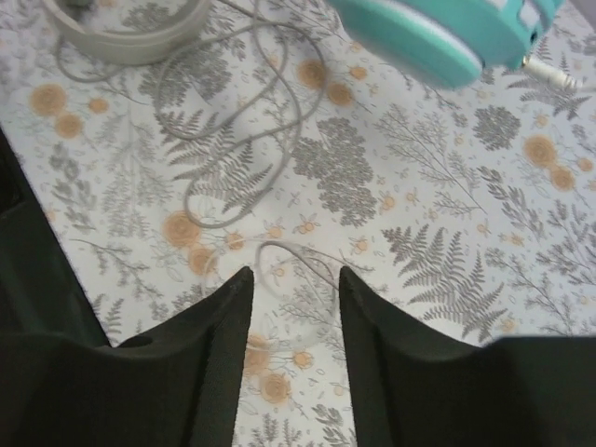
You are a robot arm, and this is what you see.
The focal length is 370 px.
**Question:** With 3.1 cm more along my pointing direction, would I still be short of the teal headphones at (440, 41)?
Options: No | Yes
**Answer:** Yes

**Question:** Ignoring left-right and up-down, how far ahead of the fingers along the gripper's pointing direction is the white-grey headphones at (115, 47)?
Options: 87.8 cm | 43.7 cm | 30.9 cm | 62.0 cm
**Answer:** 30.9 cm

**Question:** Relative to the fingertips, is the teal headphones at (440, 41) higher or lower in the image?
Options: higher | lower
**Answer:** higher

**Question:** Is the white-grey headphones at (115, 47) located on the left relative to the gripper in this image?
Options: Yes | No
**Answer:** Yes

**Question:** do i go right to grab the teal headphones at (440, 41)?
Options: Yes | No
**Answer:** Yes

